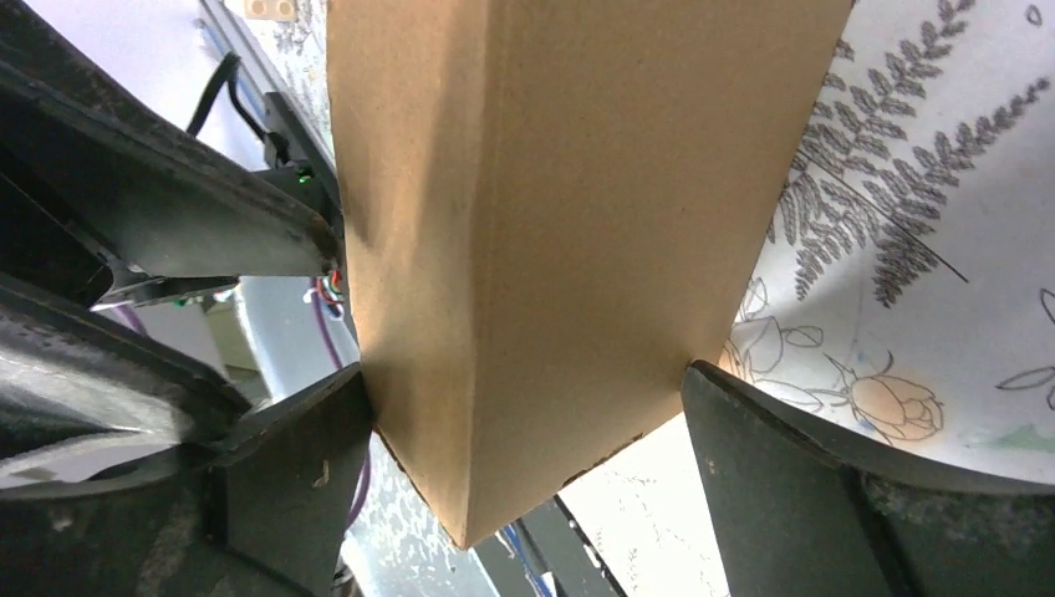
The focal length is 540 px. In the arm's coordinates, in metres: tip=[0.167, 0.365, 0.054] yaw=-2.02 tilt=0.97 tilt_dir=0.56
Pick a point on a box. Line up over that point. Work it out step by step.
Box: pixel (565, 133)
Going straight down, the gripper lands at: (529, 370)
Error right in the picture ≈ 0.045 m
Error up in the picture ≈ 0.068 m
Picture right, in the arm's axes = (cos(yaw), sin(yaw)) = (cos(-2.02), sin(-2.02)) = (-0.434, -0.901)
Picture up, in the arm's axes = (-sin(yaw), cos(yaw)) = (0.901, -0.434)
Move = error right · picture right + error up · picture up = 0.045 · (-0.434, -0.901) + 0.068 · (0.901, -0.434) = (0.042, -0.070) m
New position = tip + move = (0.167, 0.365) + (0.042, -0.070) = (0.209, 0.295) m
Distance to move = √(0.042² + (-0.070)²) = 0.082 m
Already lined up (within 0.02 m)? 0.082 ≥ 0.02, so no
